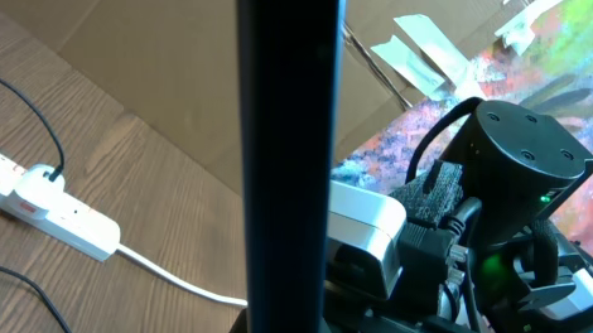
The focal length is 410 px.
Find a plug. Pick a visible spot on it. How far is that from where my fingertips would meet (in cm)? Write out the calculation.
Where the fingertips would meet: at (282, 330), depth ≈ 9.5 cm
Plug: at (37, 192), depth ≈ 49.3 cm
Forward = object depth - fingertip depth = 49.3 - 9.5 = 39.8 cm
Right of the fingertips ≈ -30.0 cm
Down from the fingertips ≈ -2.5 cm
Straight-line distance = √(forward² + right² + down²) = √(39.8² + (-30.0)² + (-2.5)²) = 49.9 cm
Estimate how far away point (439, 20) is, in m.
0.823
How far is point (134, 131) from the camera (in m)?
0.836
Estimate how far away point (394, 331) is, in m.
0.174
